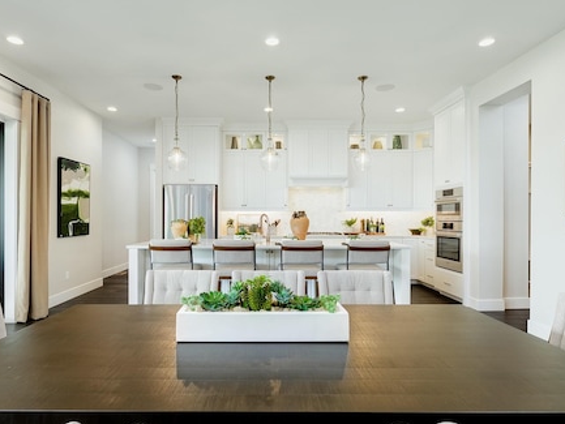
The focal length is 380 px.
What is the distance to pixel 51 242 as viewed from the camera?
485 cm

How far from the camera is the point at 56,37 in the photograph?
3.48 metres

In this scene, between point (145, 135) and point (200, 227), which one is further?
point (145, 135)

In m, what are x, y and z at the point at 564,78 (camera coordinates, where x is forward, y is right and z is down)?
(3.60, 2.57, -1.22)

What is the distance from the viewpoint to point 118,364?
1208 millimetres

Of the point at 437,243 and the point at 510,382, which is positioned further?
the point at 437,243

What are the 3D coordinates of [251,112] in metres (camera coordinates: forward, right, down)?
(6.17, -0.52, -1.61)

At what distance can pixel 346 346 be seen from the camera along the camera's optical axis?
1.43 m

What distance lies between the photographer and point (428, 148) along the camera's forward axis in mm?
6820

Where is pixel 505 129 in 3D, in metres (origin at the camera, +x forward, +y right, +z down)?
(5.17, 2.94, -1.09)

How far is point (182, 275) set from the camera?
239 centimetres

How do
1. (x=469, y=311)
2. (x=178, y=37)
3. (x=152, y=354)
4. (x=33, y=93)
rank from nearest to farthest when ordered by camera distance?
1. (x=152, y=354)
2. (x=469, y=311)
3. (x=178, y=37)
4. (x=33, y=93)

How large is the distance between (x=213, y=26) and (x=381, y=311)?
9.14 feet

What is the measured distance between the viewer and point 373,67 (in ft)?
14.2

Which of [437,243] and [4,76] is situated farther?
[437,243]

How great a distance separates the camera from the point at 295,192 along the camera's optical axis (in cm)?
719

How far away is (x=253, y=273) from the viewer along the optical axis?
90.8 inches

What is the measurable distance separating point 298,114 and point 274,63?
2137 millimetres

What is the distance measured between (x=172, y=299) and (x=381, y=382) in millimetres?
1596

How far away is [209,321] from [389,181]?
5.99 metres

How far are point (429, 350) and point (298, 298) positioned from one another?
532 mm

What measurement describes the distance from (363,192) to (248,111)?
99.2 inches

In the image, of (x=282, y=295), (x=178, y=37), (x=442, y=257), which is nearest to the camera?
(x=282, y=295)
